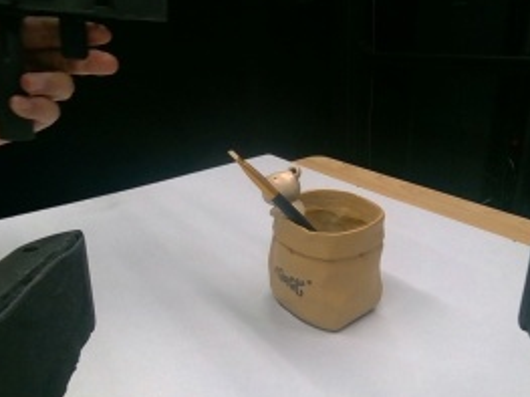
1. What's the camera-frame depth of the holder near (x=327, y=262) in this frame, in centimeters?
Looks like 28.1 cm.
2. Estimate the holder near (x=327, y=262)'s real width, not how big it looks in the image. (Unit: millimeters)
Around 78 mm, I'd say.
